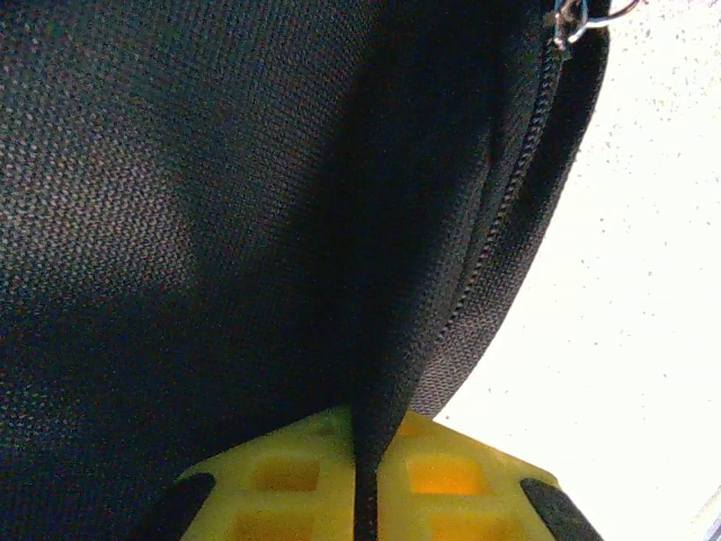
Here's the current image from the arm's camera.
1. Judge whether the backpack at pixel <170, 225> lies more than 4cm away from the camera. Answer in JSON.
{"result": true}
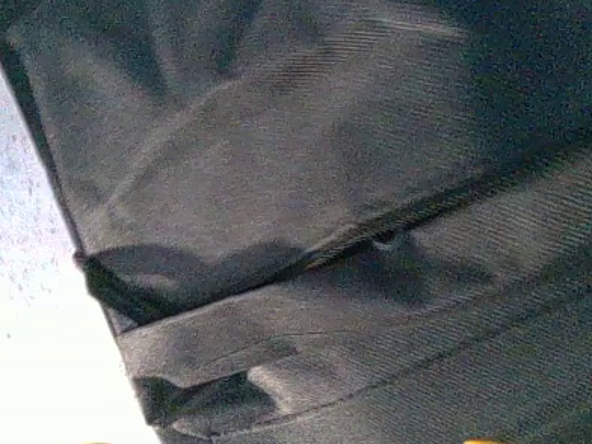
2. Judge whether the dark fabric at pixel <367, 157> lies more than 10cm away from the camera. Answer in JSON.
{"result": true}
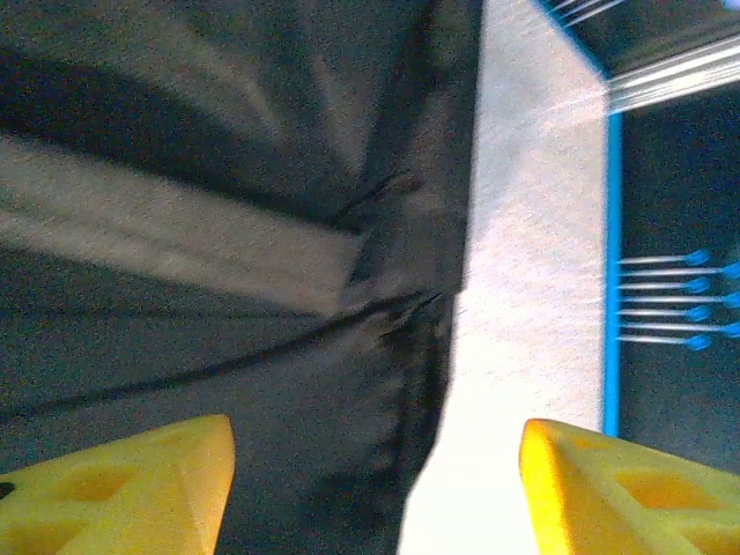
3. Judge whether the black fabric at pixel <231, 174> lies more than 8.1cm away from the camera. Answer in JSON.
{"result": true}
